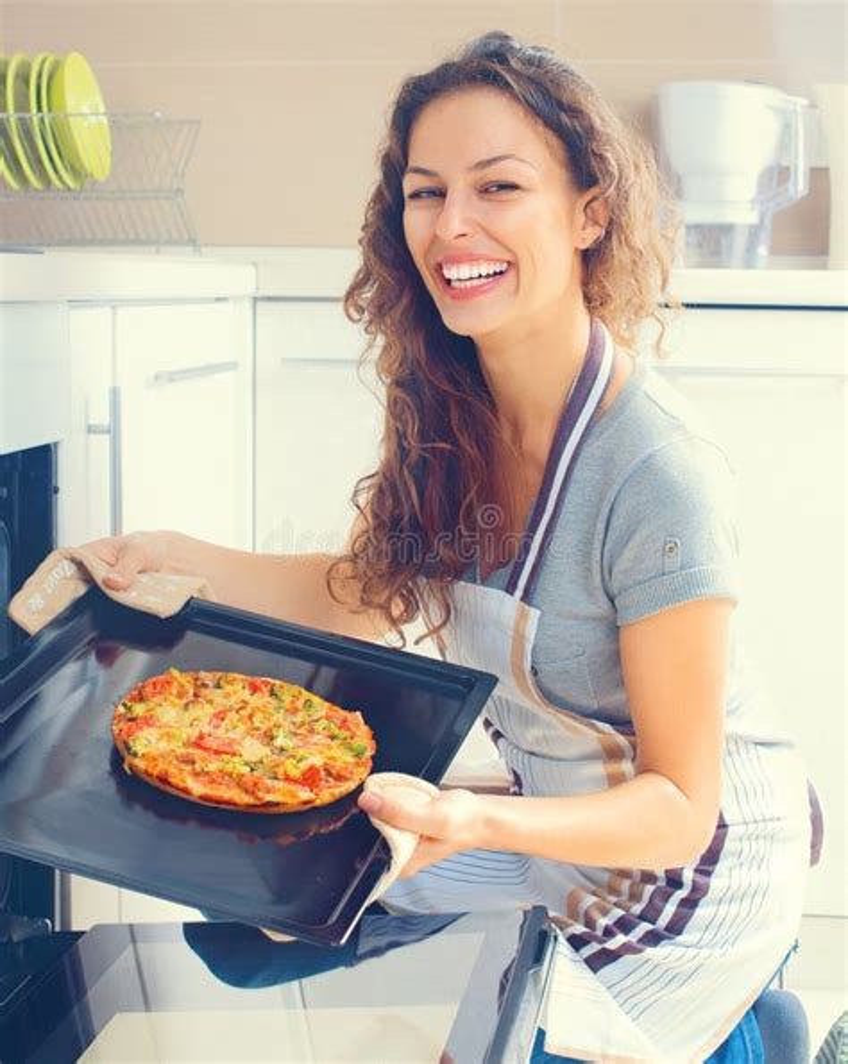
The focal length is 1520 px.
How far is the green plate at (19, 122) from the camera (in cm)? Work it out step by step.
Edge pixels: (8, 56), (24, 189)
Actual span: about 21.1 cm
Span in the image = sqrt((24 - 8)^2 + (189 - 56)^2) = 134 px
Depth = focal length * actual span / span in the image = 1520 * 21.1 / 134 = 239.3 cm
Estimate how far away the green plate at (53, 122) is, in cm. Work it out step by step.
Edge pixels: (43, 55), (68, 190)
Actual span: about 22.0 cm
Span in the image = sqrt((68 - 43)^2 + (190 - 55)^2) = 137 px
Depth = focal length * actual span / span in the image = 1520 * 22.0 / 137 = 244.1 cm
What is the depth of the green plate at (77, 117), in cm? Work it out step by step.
Edge pixels: (69, 53), (98, 182)
Actual span: about 21.8 cm
Span in the image = sqrt((98 - 69)^2 + (182 - 53)^2) = 132 px
Depth = focal length * actual span / span in the image = 1520 * 21.8 / 132 = 251.0 cm
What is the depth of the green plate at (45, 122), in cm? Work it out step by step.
Edge pixels: (41, 54), (56, 188)
Actual span: about 21.5 cm
Span in the image = sqrt((56 - 41)^2 + (188 - 54)^2) = 135 px
Depth = focal length * actual span / span in the image = 1520 * 21.5 / 135 = 242.1 cm
